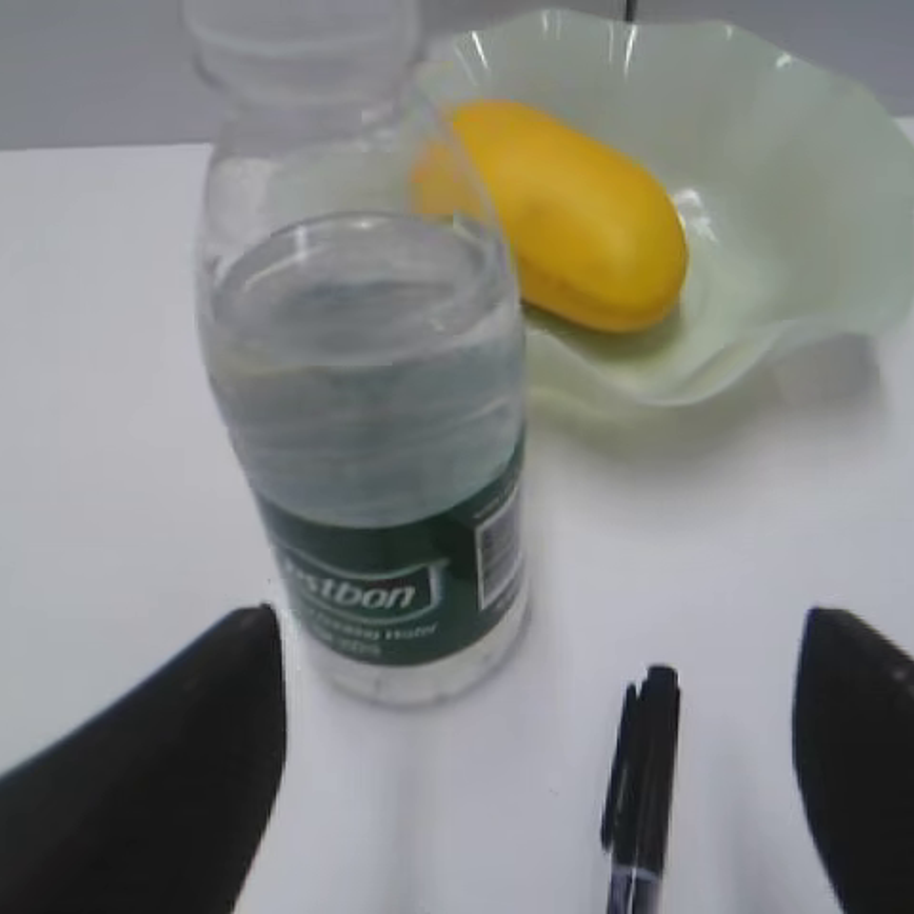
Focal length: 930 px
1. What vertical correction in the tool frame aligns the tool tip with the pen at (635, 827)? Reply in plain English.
To line the gripper up with the pen at (635, 827) in its own frame, it must move 8.2 cm down.
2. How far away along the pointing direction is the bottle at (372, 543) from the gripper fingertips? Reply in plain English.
In the gripper's forward direction, the gap from the tips to the bottle at (372, 543) measures 5.0 cm.
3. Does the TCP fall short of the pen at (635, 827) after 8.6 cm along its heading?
no
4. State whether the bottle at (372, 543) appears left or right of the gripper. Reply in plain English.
To grasp the bottle at (372, 543), the jaws have to slide left.
